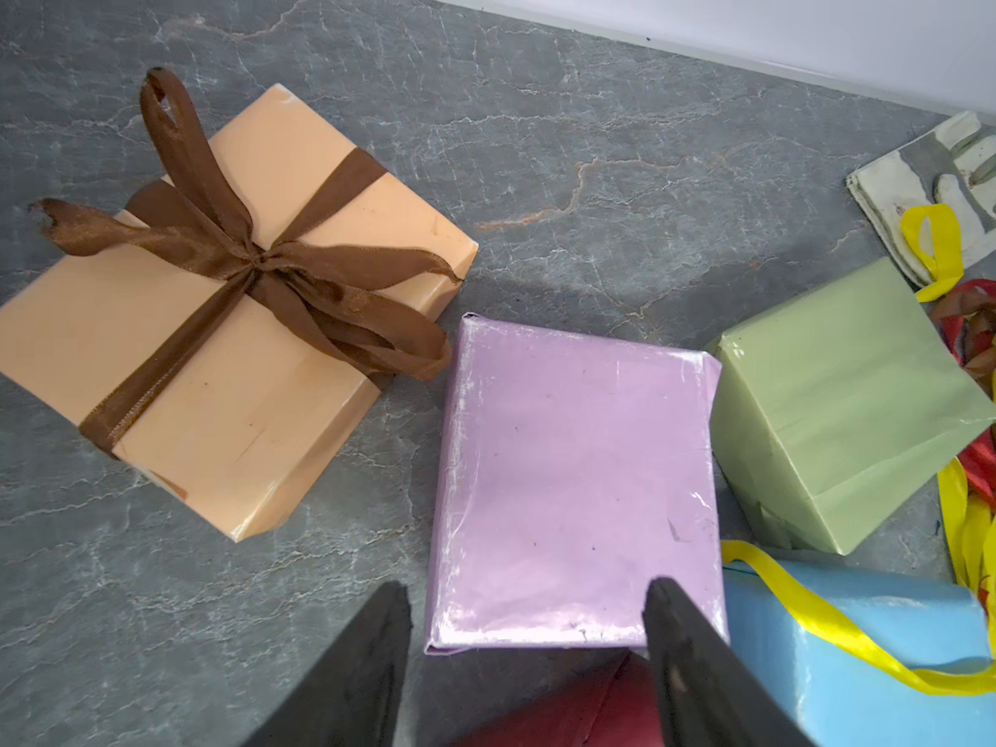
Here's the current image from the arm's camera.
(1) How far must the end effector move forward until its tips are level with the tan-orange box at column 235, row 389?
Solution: The tan-orange box at column 235, row 389: 95 mm.
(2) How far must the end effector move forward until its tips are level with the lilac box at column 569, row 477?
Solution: The lilac box at column 569, row 477: 85 mm.
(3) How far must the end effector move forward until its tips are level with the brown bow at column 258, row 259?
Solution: The brown bow at column 258, row 259: 124 mm.
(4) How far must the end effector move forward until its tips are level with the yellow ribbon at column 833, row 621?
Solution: The yellow ribbon at column 833, row 621: 62 mm.
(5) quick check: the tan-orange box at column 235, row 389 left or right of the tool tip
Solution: That's left.
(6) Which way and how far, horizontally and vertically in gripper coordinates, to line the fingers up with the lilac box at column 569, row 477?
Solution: The in-plane displacement from the gripper axis to the lilac box at column 569, row 477 amounts to 23 mm right and 38 mm down.
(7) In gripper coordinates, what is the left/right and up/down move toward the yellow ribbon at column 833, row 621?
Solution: It's 147 mm right and 99 mm down in the gripper's frame.
